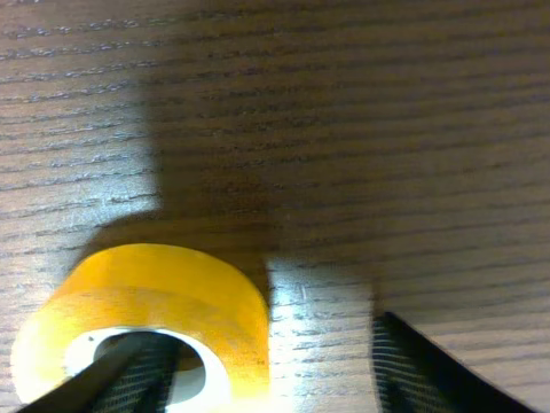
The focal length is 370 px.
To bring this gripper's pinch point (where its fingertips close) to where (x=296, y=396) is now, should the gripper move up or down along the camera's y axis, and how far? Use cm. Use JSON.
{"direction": "down", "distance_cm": 2.2}

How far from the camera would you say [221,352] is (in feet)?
0.265

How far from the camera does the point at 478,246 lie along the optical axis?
9.4cm

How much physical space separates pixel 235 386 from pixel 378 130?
0.216 feet

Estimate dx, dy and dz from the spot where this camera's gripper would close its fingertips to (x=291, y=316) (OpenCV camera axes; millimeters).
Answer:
(6, -5, 5)

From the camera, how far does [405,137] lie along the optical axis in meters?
0.083

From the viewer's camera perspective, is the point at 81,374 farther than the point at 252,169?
No

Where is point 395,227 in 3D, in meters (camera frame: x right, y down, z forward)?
(0.030, 0.005, 0.091)

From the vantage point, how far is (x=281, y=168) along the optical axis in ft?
0.278

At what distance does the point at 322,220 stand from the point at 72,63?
0.064 meters

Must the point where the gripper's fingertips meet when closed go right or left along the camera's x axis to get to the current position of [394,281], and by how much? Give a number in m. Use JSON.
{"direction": "right", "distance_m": 0.033}

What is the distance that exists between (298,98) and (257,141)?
1.3cm

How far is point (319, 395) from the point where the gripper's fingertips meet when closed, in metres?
0.031

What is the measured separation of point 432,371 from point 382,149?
46 mm

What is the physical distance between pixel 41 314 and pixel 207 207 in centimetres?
4.2

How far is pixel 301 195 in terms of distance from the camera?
0.087m

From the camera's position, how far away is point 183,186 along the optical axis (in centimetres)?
8.6

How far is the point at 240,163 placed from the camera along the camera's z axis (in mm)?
84

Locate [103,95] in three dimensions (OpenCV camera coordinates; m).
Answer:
(-0.036, -0.024, 0.078)

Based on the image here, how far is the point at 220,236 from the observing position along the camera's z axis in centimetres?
9.0

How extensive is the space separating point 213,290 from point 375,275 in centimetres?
4.2

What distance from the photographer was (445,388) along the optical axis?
0.199 ft

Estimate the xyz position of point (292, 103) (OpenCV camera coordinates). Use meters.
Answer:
(0.004, -0.022, 0.080)

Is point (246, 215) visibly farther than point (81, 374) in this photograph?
Yes

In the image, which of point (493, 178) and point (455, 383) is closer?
point (455, 383)
